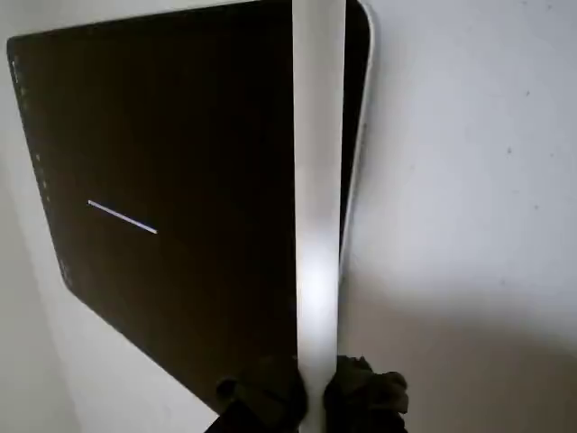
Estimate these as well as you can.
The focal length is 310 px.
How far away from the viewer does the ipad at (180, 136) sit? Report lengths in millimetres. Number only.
153
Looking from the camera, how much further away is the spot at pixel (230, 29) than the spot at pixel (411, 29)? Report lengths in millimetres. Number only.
22
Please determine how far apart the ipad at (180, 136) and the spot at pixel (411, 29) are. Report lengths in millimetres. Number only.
104
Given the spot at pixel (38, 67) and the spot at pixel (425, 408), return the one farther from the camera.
spot at pixel (38, 67)
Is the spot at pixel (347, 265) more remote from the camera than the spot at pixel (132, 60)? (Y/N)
N
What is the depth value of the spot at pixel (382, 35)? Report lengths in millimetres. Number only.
101
